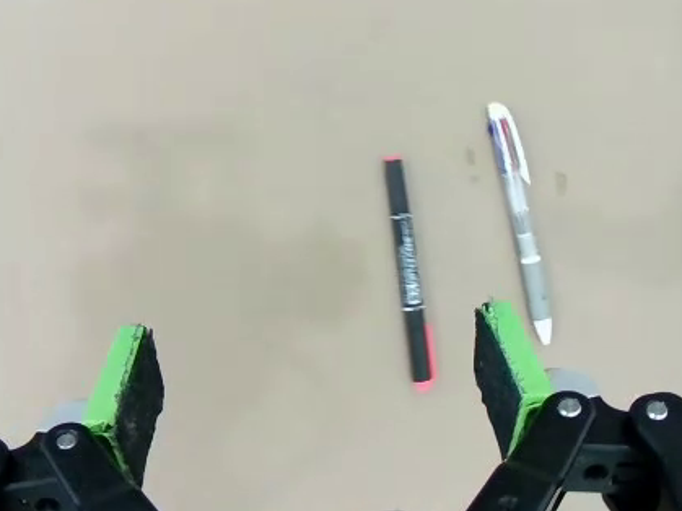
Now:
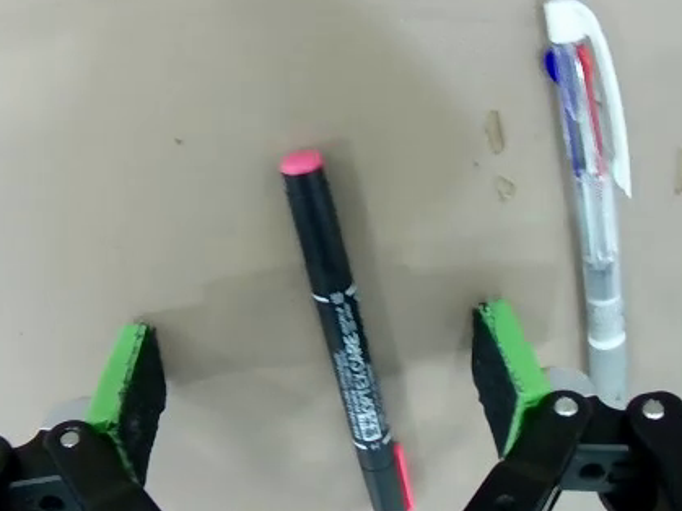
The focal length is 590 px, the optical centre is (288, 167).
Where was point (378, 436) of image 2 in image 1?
[420, 304]
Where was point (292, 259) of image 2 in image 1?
[384, 207]
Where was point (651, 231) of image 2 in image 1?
[548, 211]
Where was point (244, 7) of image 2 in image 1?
[375, 100]
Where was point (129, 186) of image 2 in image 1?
[319, 167]
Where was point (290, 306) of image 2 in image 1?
[381, 231]
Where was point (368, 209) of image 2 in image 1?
[417, 186]
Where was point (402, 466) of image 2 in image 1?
[431, 340]
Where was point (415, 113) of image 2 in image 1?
[437, 146]
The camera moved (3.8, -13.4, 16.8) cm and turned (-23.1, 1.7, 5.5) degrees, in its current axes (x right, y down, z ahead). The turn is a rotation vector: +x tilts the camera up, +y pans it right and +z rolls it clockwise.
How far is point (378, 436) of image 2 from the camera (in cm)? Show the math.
Same point in image 1: (420, 304)
Lens distortion: too large to triangulate
Estimated depth ~ 14.9 cm
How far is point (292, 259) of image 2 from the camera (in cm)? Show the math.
Same point in image 1: (384, 207)
Lens distortion: small
With the camera's turn undone = (384, 207) rotated by (23.1, -1.7, -5.5) degrees = (363, -47)
Disparity in y = -47 - 259 = -306 px
Pixels from centre = -47 - 167 = -214 px
Depth = (focal length * move down - pixels from centre * move ahead) / disparity = (590 * (-13.4) - (-214) * 16.8) / (-306) = (-7906 - (-3595.2)) / (-306) = -4310.8 / (-306) = 14.1 cm
